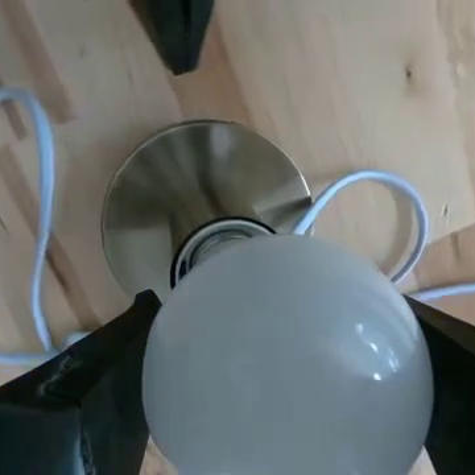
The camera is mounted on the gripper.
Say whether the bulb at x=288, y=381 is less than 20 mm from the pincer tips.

no

